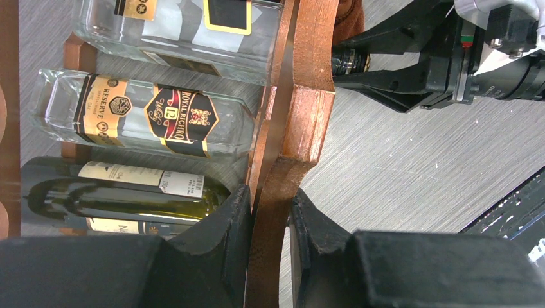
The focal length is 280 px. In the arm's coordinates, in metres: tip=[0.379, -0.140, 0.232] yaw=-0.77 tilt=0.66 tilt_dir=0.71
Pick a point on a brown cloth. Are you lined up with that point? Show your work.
Brown cloth: pixel (349, 20)
Going straight down, the gripper lands at: (267, 188)
Offset right in the image ≈ 0.095 m
Offset up in the image ≈ 0.127 m
Image right, in the arm's axes = (cos(yaw), sin(yaw)) = (cos(-0.77), sin(-0.77)) = (0.718, -0.696)
Image up, in the arm's axes = (-sin(yaw), cos(yaw)) = (0.696, 0.718)
Move = offset right × image right + offset up × image up = 0.095 × (0.718, -0.696) + 0.127 × (0.696, 0.718) = (0.157, 0.025) m
Target = tip + move = (0.379, -0.140) + (0.157, 0.025) = (0.536, -0.115) m
Length of the move = √(0.157² + 0.025²) = 0.159 m
Lined up (within 0.02 m)? 0.159 ≥ 0.02, so no
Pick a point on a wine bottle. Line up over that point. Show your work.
Wine bottle: pixel (101, 110)
Going straight down, the gripper lands at: (267, 188)
Offset right in the image ≈ -0.149 m
Offset up in the image ≈ 0.036 m
Image right, in the arm's axes = (cos(yaw), sin(yaw)) = (cos(-0.77), sin(-0.77)) = (0.718, -0.696)
Image up, in the arm's axes = (-sin(yaw), cos(yaw)) = (0.696, 0.718)
Move = offset right × image right + offset up × image up = -0.149 × (0.718, -0.696) + 0.036 × (0.696, 0.718) = (-0.082, 0.130) m
Target = tip + move = (0.379, -0.140) + (-0.082, 0.130) = (0.297, -0.010) m
Length of the move = √((-0.082)² + 0.130²) = 0.154 m
Lined up already (within 0.02 m)? 0.154 ≥ 0.02, so no
